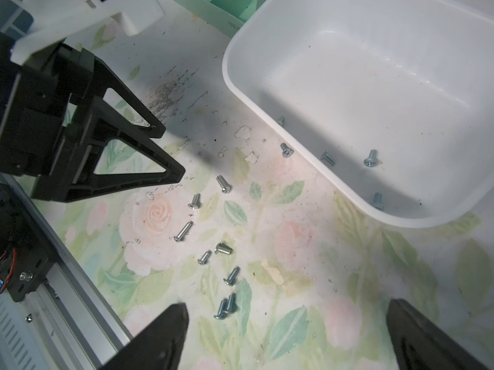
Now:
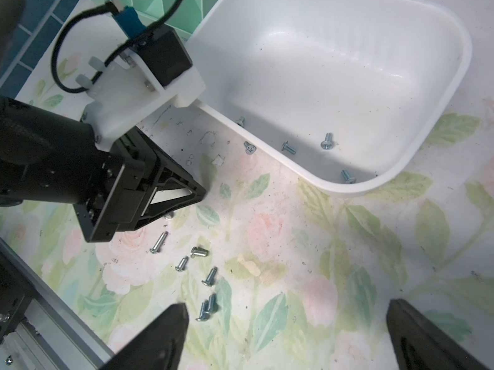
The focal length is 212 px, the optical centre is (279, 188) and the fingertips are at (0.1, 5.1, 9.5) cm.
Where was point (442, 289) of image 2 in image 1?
[476, 337]
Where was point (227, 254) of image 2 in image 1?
[251, 256]
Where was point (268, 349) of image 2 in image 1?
[283, 359]
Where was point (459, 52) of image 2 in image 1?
out of view
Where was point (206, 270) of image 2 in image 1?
[228, 269]
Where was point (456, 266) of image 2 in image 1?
out of view
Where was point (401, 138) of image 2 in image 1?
[455, 171]
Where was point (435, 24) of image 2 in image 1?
out of view
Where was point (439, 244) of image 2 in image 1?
[479, 289]
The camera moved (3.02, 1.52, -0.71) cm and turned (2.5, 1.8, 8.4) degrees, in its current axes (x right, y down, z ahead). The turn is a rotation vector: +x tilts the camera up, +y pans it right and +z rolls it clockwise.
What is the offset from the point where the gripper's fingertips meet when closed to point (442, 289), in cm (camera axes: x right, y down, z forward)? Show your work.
In image 1: (476, 337)
Lens distortion: small
Without the rotation = (476, 337) rotated by (-2.5, -1.8, -8.4) degrees = (489, 316)
Disparity in x = 489 − 442 = 47 px
Pixels from centre = 489 − 279 = 210 px
Depth = (focal length × move right − pixels from centre × move ahead) / disparity = (212 × 3.02 − 210 × (-0.71)) / 47 = (640.24 − (-149.1)) / 47 = 789.34 / 47 = 16.8 cm
Right of the camera ≈ 13.0 cm
Down from the camera ≈ 7.5 cm
From the fingertips = (right, down, depth) − fingertips = (13.0, 7.5, 16.8) − (0.1, 5.1, 9.5) = (12.9, 2.4, 7.3) cm
Between the fingers? no
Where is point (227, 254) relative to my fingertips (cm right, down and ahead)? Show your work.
In image 1: (251, 256)
Lens distortion: small
Without the rotation = (251, 256) rotated by (-2.5, -1.8, -8.4) degrees = (255, 271)
Disparity in x = 255 − 227 = 28 px
Pixels from centre = 255 − 279 = -24 px
Depth = (focal length × move right − pixels from centre × move ahead) / disparity = (212 × 3.02 − (-24) × (-0.71)) / 28 = (640.24 − 17.04) / 28 = 623.2 / 28 = 22.3 cm
Right of the camera ≈ -5.5 cm
Down from the camera ≈ 6.5 cm
From the fingertips = (right, down, depth) − fingertips = (-5.5, 6.5, 22.3) − (0.1, 5.1, 9.5) = (-5.6, 1.4, 12.8) cm
Between the fingers? no
